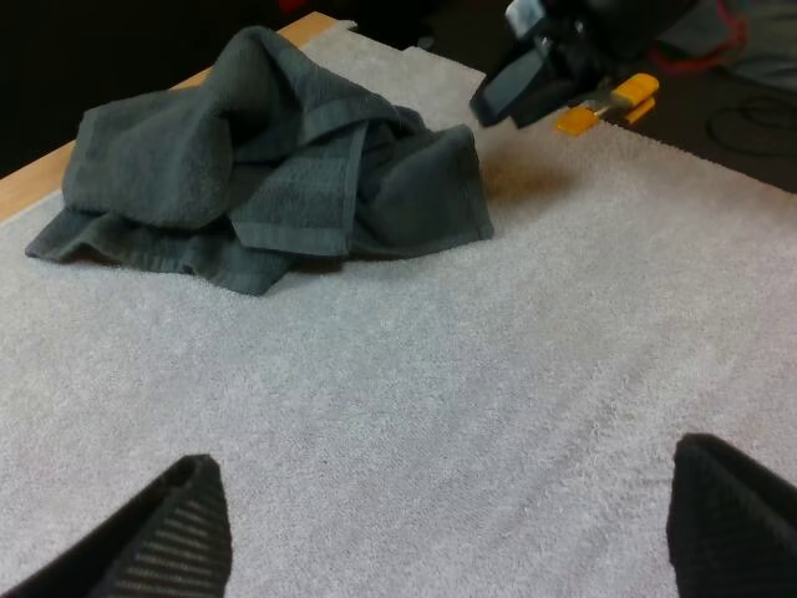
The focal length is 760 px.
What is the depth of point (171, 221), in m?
0.540
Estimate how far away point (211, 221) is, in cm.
53.8
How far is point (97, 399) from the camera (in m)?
0.471
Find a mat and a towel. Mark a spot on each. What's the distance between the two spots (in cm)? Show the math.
Mat: at (498, 350), depth ≈ 49.5 cm
Towel: at (275, 163), depth ≈ 56.3 cm
Difference in the image plane ≈ 20.8 cm
Depth difference = 56.3 - 49.5 = 6.8 cm
Straight-line distance = √(difference in the image plane² + depth difference²) = √(20.8² + 6.8²) = 21.9 cm
